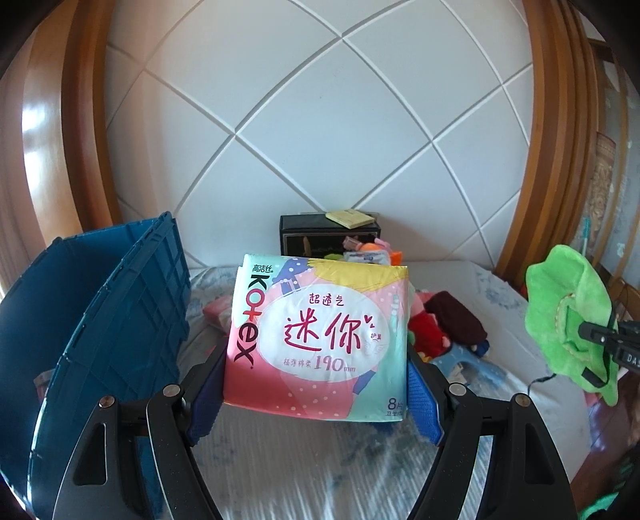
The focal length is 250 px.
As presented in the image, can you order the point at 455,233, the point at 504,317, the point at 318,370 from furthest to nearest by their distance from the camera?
1. the point at 455,233
2. the point at 504,317
3. the point at 318,370

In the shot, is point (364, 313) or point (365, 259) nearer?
point (364, 313)

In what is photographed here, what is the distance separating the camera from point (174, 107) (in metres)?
0.52

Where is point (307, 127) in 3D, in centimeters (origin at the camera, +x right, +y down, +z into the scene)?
(-2.3, -41.7, 61.6)

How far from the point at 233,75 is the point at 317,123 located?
29.1cm

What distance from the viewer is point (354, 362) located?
0.312 feet

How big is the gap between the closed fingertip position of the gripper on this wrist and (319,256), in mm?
574

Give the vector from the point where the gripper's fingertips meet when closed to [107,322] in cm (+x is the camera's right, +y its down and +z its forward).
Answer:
(-25.5, 2.5, 8.8)

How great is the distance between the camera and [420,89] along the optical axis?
0.55 m

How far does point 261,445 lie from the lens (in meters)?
0.36

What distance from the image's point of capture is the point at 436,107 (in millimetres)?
581

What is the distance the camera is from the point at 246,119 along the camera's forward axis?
1.916 ft

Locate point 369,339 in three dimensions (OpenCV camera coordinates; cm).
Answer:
(2.2, 2.7, 9.9)

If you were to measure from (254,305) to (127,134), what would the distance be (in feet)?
2.81

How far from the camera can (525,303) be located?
26.40 inches

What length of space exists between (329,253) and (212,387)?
0.63 meters

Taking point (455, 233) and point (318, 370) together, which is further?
point (455, 233)

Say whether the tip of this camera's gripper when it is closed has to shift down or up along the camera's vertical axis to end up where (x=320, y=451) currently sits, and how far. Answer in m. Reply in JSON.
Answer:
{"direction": "down", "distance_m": 0.284}

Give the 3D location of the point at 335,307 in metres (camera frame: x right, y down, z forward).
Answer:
(0.008, 0.014, 0.104)

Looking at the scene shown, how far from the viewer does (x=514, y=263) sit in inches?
32.28

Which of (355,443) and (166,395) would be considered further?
(355,443)

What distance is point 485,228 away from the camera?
849 millimetres

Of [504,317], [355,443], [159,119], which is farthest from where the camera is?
[504,317]

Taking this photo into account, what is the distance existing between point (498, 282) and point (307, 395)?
994 mm

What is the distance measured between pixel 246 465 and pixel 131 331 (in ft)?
0.98

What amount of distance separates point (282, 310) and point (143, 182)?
0.84 m

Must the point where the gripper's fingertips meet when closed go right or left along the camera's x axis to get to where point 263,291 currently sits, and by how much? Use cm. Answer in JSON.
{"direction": "left", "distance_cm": 2.3}
